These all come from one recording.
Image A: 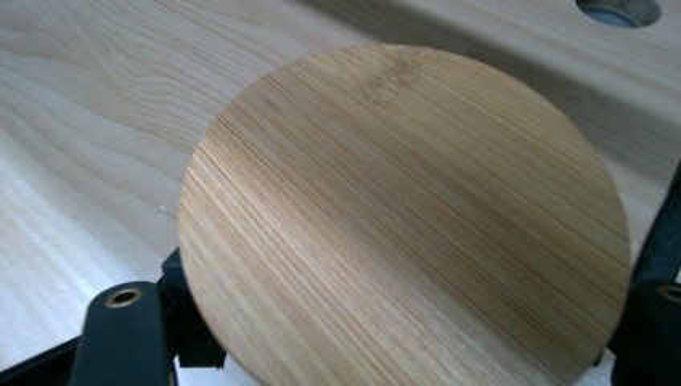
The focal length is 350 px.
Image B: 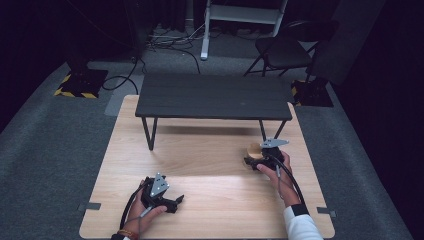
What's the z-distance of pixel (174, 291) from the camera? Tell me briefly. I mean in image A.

Estimated at 7.9 cm.

